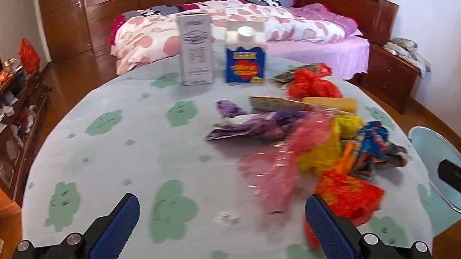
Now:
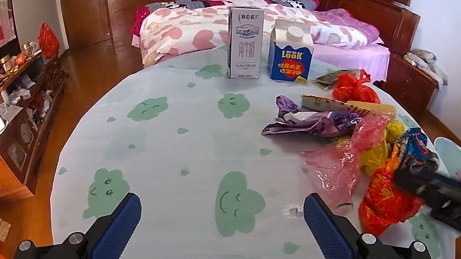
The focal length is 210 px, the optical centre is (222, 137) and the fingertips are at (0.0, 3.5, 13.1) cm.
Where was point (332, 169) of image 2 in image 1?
[264, 174]
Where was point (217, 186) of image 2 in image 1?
[155, 195]
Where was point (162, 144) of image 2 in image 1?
[111, 156]
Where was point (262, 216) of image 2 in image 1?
[194, 223]
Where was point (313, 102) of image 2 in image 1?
[261, 103]
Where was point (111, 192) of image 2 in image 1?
[66, 202]
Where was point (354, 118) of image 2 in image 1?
[303, 116]
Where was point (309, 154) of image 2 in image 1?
[245, 159]
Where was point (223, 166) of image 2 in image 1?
[162, 175]
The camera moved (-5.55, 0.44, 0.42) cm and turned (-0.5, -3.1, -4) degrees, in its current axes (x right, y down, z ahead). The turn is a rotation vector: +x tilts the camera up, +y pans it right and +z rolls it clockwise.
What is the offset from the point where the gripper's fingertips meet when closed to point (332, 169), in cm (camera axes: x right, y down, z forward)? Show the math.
In image 1: (264, 174)
Lens distortion: too large to triangulate
Depth by eye ~ 16.6 cm
Right of the camera ~ 9.8 cm
Down from the camera ~ 2.8 cm
From the fingertips = (right, down, depth) - fingertips = (9.8, 2.8, 16.6) - (0.0, 3.5, 13.1) = (9.8, -0.7, 3.5) cm
If I closed now, would that point be between the fingertips? no
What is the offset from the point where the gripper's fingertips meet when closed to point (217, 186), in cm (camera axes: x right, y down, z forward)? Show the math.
In image 1: (155, 195)
Lens distortion: too large to triangulate
Depth by eye ~ 19.4 cm
Right of the camera = (x - centre x) * depth / focal length = (217 - 222) * 19.4 / 210 = -0.5 cm
Down from the camera = (y - centre y) * depth / focal length = (186 - 137) * 19.4 / 210 = 4.5 cm
From the fingertips = (right, down, depth) - fingertips = (-0.5, 4.5, 19.4) - (0.0, 3.5, 13.1) = (-0.5, 1.0, 6.3) cm
If I closed now, would that point be between the fingertips? no
